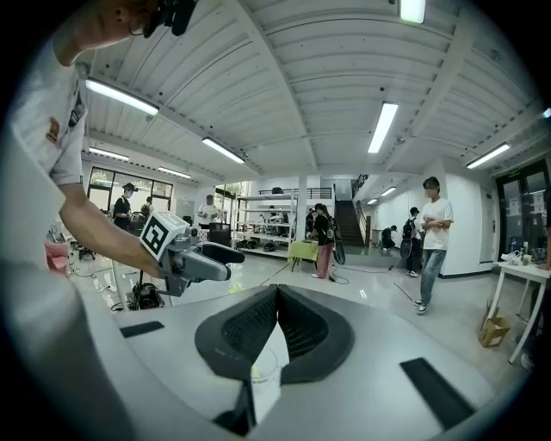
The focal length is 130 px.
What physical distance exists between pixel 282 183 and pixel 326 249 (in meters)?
3.61

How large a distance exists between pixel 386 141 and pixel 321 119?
158.5 cm

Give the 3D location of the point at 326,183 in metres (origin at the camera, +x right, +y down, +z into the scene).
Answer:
(2.088, -1.553, 5.210)

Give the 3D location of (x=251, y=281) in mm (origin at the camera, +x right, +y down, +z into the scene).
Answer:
(-475, 1127, 2260)

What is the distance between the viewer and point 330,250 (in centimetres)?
243.8

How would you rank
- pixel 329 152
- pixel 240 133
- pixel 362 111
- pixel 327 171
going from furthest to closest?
pixel 327 171 > pixel 329 152 > pixel 240 133 > pixel 362 111

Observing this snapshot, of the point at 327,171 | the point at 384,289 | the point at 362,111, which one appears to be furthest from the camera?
the point at 327,171

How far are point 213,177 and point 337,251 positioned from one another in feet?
15.32

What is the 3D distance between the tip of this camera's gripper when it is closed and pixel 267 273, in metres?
2.77

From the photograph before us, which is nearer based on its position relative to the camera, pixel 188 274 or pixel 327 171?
pixel 188 274

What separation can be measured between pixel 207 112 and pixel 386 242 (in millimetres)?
6425

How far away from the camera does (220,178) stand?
15.333ft

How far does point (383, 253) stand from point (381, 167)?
2.70 m

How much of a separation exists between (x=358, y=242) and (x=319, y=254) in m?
3.14

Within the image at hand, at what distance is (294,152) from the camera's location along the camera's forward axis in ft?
10.12

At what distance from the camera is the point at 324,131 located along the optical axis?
7.271 feet

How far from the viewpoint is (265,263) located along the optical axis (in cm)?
328.2

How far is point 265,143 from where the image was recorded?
9.042 ft

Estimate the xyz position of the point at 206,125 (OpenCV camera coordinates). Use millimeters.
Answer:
(-1436, -1921, 2085)

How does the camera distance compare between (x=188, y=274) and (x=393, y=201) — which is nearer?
(x=188, y=274)

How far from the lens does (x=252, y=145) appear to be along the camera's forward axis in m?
2.85

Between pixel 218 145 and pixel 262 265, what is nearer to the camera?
pixel 218 145

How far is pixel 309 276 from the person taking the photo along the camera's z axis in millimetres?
2592

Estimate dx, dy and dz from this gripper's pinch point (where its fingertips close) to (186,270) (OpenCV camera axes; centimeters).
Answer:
(-16.1, 3.9, 9.7)

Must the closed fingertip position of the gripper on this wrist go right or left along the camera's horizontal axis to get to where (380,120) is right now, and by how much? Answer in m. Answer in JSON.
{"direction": "right", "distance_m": 1.397}

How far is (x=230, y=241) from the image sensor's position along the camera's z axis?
2892mm

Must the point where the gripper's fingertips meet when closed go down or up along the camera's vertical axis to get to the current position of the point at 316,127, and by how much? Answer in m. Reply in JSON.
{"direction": "up", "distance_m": 1.847}
